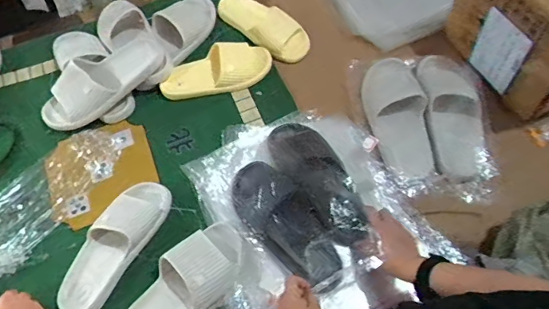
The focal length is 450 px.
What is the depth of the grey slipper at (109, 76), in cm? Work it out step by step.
Edge pixels: (46, 125), (153, 38)
Physical span across the line of sight ≈ 29.1 cm
Apparent span = √((153 - 46)² + (125 - 38)²) = 138 px
Distance from the camera = focal length × physical span / apparent span = 450 × 29.1 / 138 = 94.9 cm
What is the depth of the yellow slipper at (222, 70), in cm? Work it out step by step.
Edge pixels: (160, 84), (271, 67)
Physical span across the line of sight ≈ 24.7 cm
Apparent span = √((271 - 160)² + (84 - 67)²) = 112 px
Distance from the camera = focal length × physical span / apparent span = 450 × 24.7 / 112 = 99.2 cm
